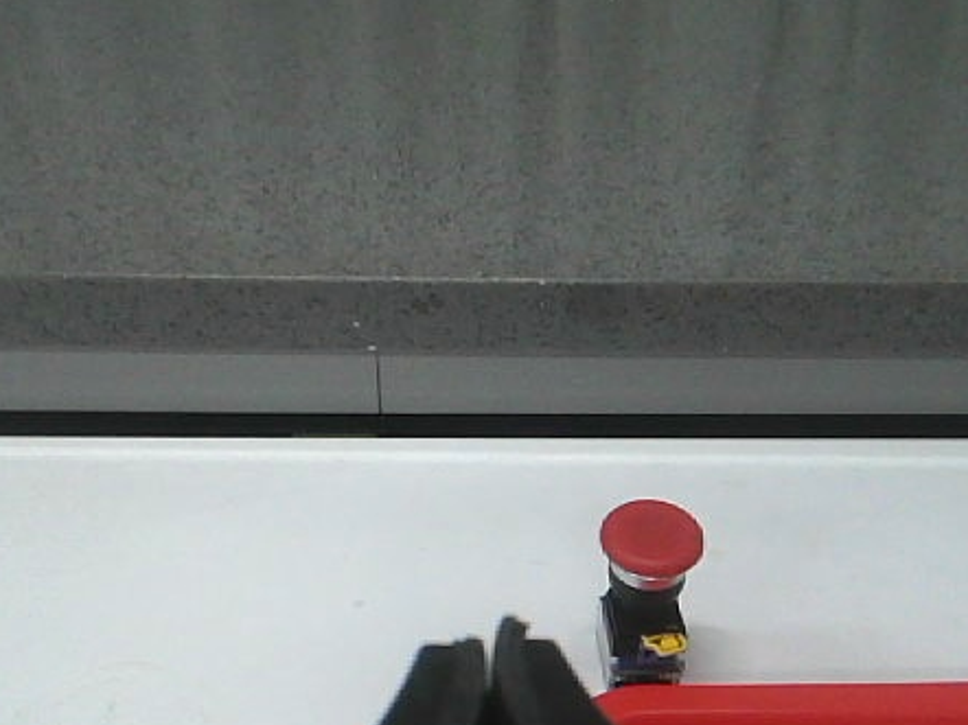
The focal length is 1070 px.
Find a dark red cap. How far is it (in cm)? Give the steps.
Position in the image: (651, 535)
Edge pixels: (601, 538), (701, 538)
Apparent size = 701 - 601 = 100 px
Real size ~ 3.7 cm
Distance = focal length * real size / apparent size = 1070 * 3.7 / 100 = 39.6 cm
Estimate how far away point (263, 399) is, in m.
0.55
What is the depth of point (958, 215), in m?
0.54
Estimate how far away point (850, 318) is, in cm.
50.1
